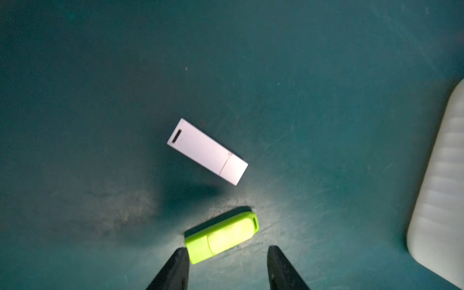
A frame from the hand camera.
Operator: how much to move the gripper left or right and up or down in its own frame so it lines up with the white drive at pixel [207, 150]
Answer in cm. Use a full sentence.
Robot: To center the white drive at pixel [207, 150] on the tool axis, the gripper moves 1.6 centimeters left and 3.7 centimeters up.
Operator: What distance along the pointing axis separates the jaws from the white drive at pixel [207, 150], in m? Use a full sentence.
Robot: Depth-wise, along the approach, the white drive at pixel [207, 150] lies in front of the fingers by 0.038 meters.
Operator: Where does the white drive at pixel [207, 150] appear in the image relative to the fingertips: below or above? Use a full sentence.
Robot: The white drive at pixel [207, 150] appears above the fingertips in the image.
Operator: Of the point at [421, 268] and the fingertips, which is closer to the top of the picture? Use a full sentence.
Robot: The fingertips are closer to the top edge than the point at [421, 268].
